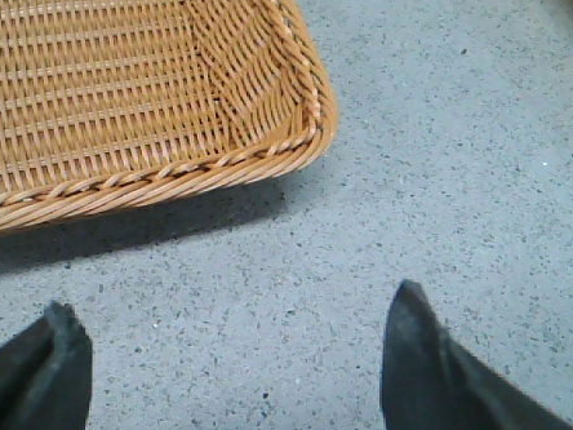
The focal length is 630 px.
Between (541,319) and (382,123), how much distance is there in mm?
135

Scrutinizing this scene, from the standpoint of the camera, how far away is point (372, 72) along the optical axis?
0.391 meters

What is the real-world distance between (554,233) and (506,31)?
152mm

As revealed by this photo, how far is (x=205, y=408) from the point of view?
27.0cm

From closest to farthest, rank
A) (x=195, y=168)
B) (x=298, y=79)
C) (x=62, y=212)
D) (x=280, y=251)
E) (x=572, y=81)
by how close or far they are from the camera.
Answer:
(x=62, y=212) → (x=195, y=168) → (x=298, y=79) → (x=280, y=251) → (x=572, y=81)

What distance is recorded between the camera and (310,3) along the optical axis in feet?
1.372

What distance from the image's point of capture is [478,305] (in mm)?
314

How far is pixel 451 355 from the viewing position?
0.303 ft

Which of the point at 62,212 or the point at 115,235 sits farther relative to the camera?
the point at 115,235

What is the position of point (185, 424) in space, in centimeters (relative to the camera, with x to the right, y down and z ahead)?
(-4.3, 8.8, 26.6)

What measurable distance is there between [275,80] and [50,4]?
0.500 feet

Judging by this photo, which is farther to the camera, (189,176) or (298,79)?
(298,79)

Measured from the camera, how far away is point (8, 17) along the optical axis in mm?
354

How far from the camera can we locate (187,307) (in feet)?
0.962

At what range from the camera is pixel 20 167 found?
0.998ft

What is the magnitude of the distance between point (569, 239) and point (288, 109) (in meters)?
0.165

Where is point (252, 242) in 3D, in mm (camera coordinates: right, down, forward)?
(-17, 14, 316)

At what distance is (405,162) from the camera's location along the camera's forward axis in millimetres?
356

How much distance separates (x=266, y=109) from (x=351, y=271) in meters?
0.091

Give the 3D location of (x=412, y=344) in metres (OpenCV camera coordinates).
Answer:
(0.020, 0.021, 0.103)

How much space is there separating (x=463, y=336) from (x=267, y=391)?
0.319 feet

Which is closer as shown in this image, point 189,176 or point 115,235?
point 189,176

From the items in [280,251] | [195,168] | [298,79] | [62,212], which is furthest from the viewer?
[280,251]
